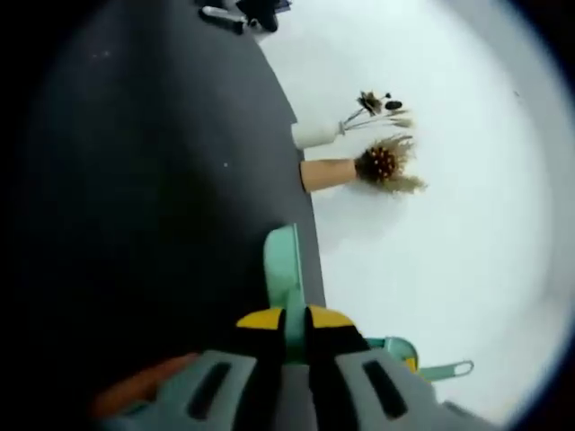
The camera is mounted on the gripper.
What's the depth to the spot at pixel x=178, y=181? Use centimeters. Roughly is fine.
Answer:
Roughly 9 cm from the viewpoint.
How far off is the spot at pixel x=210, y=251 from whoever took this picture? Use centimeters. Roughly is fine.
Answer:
I'd estimate 11 cm.
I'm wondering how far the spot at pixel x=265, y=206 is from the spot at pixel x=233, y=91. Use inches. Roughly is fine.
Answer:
I'd say 5 in.
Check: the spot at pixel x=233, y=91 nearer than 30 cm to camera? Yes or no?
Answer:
yes
